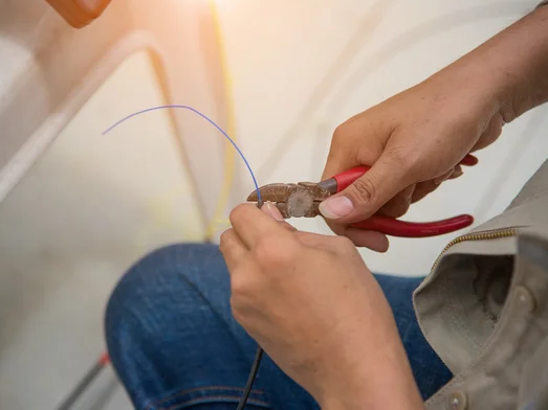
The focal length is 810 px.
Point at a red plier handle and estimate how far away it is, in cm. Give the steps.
Position in the image: (397, 224)
Opposite edges: (320, 184), (470, 224)
Size in pixels = √((470 - 320)² + (224 - 184)²) = 155 px
Physical size ≈ 11.4 cm
Depth = focal length · physical size / size in pixels = 810 · 11.4 / 155 = 59.6 cm
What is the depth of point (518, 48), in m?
0.562
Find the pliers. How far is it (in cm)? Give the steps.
Position in the image: (335, 184)
Opposite edges: (251, 192), (472, 222)
Size in pixels = √((472 - 251)² + (222 - 192)²) = 223 px
Physical size ≈ 15.4 cm
Depth = focal length · physical size / size in pixels = 810 · 15.4 / 223 = 55.9 cm
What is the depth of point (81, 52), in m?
0.536
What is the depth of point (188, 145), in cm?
76.2
